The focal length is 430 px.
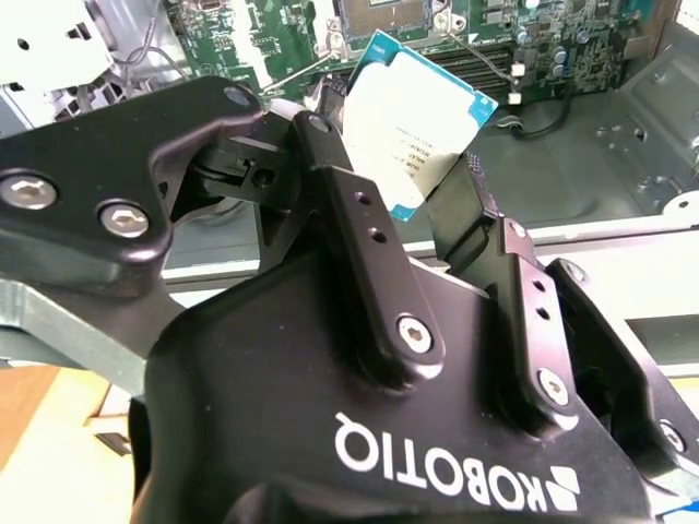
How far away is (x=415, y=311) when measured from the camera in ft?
0.262

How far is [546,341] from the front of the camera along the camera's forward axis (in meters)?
0.094

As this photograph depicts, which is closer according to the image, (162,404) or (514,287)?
(162,404)

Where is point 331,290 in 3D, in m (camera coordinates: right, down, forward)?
(-0.003, 0.007, 0.083)

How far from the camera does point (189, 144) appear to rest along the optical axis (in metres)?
0.094

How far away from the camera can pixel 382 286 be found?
8.0 cm

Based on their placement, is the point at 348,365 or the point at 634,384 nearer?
the point at 348,365

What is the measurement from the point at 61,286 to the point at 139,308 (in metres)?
0.012

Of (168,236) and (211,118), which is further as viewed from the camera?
(211,118)

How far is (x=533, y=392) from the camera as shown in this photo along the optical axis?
0.080m

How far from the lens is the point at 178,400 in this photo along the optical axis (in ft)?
0.200

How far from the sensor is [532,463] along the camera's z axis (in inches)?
2.99

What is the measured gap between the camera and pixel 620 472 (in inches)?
3.36

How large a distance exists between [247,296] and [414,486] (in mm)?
40

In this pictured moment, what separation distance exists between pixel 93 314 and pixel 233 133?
5.8 centimetres

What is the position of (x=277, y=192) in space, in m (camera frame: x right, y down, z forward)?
(-0.021, -0.019, 0.127)
